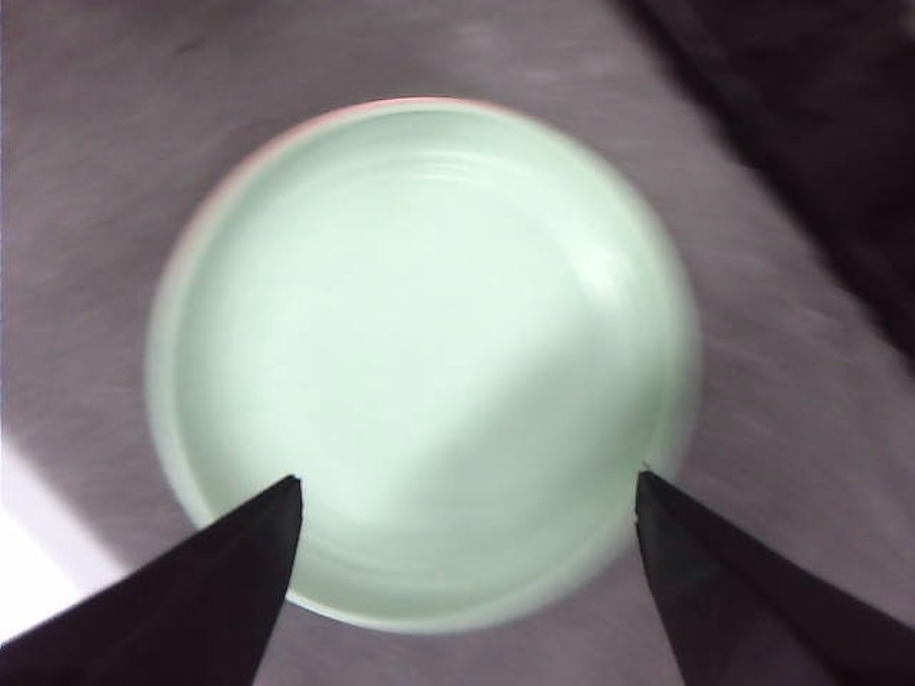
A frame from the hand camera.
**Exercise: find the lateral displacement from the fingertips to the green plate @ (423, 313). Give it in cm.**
2.0 centimetres to the left.

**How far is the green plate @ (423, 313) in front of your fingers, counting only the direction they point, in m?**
About 0.160 metres.

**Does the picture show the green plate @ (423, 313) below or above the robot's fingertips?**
Above.

